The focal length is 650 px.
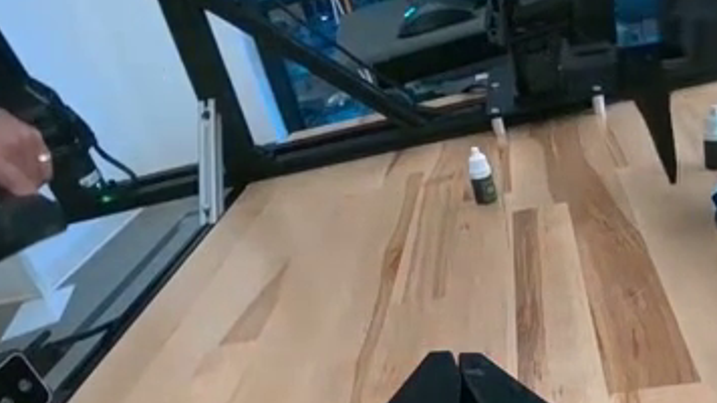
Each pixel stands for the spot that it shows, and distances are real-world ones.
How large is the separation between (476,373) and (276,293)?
16.12 inches

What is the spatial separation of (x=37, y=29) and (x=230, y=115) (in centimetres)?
210.3

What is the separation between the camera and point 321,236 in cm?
56.8

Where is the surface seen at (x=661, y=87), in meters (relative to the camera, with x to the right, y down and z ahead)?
(0.192, -0.072, 0.410)

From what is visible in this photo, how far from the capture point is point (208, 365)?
42.5 cm

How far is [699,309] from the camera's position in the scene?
0.328 m

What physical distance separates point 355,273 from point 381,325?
0.084 metres

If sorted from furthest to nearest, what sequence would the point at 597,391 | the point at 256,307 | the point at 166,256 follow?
1. the point at 166,256
2. the point at 256,307
3. the point at 597,391

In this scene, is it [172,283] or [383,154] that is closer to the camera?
[172,283]

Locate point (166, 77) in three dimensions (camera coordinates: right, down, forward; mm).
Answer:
(-774, -494, 2740)

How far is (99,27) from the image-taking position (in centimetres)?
274.7

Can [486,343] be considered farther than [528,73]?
No

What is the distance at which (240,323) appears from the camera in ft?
1.527

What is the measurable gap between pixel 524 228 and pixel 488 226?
31 millimetres

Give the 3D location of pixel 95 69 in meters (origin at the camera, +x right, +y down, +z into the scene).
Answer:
(-1.040, -0.517, 2.705)

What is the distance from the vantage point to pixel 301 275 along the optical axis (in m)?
0.509

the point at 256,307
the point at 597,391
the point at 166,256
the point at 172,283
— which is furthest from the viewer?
the point at 166,256

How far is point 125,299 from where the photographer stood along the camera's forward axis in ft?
1.956

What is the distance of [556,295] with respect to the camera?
37.7 centimetres

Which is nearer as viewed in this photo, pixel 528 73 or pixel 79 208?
pixel 528 73

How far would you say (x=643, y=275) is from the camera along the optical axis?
14.56 inches

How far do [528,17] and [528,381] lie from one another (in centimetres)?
45.0

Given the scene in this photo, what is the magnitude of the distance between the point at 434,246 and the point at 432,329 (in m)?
0.112
